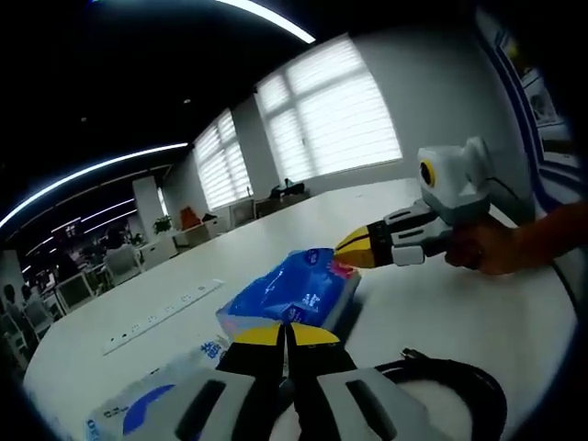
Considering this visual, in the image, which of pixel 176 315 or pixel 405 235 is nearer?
pixel 405 235

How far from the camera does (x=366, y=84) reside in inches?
64.33

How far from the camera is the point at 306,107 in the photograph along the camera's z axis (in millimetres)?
2271

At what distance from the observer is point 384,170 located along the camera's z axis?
1926 millimetres

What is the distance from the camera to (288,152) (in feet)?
9.12

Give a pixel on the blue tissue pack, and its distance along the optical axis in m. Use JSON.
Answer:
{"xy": [293, 291], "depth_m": 0.170}

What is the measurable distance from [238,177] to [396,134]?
3036 millimetres

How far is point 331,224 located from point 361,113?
1970 millimetres

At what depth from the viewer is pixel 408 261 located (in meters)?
0.16

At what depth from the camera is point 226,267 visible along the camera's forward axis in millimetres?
469

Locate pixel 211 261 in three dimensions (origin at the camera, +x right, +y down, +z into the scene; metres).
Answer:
(-0.247, 0.092, 0.563)

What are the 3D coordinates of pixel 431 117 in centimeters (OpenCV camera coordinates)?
(142.7, -116.8, 132.1)

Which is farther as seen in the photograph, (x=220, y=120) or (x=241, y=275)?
(x=220, y=120)

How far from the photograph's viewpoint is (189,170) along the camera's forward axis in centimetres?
483.4

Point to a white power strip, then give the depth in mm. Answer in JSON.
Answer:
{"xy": [161, 314], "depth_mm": 288}

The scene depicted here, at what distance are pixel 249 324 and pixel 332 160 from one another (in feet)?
8.17

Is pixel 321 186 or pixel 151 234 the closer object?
pixel 321 186

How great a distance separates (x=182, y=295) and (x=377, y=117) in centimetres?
232.6

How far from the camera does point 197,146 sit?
4.39m

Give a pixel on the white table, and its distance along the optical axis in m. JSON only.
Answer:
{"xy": [441, 308], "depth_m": 0.143}
